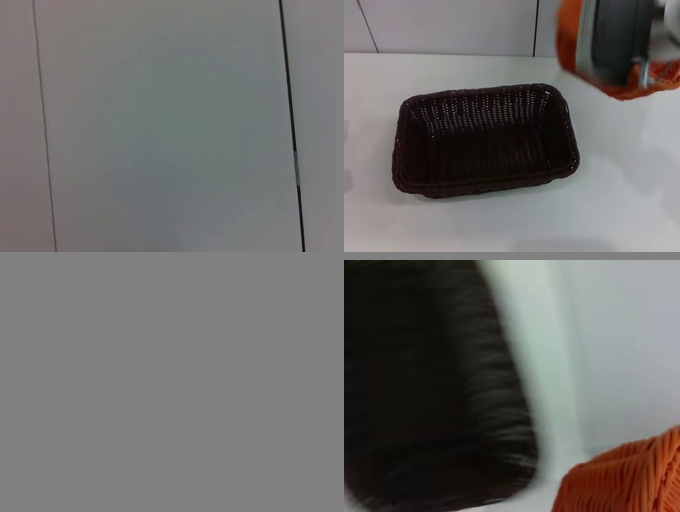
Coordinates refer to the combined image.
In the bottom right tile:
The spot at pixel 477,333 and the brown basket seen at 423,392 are 114 mm apart.
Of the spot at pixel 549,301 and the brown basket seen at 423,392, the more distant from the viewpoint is the spot at pixel 549,301.
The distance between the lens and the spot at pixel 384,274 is 370 mm.
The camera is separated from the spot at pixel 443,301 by 410 mm.
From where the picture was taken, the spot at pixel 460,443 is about 372 mm away.
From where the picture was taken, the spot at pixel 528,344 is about 508 mm away.
